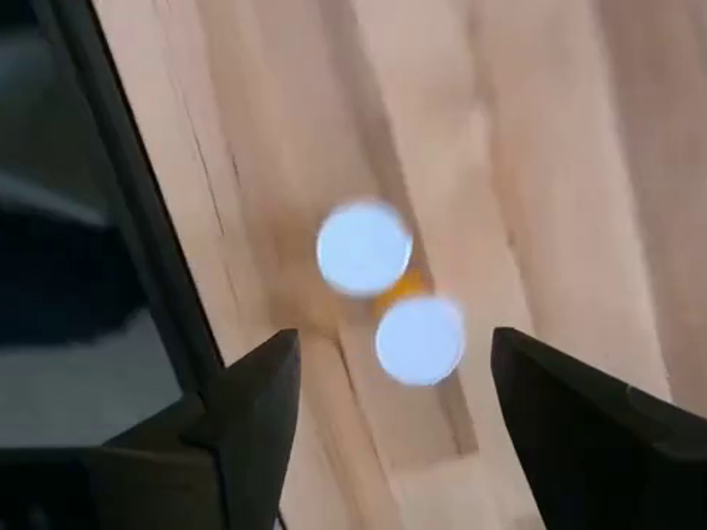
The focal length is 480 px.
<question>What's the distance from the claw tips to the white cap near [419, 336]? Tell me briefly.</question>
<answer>I estimate 2.8 centimeters.</answer>
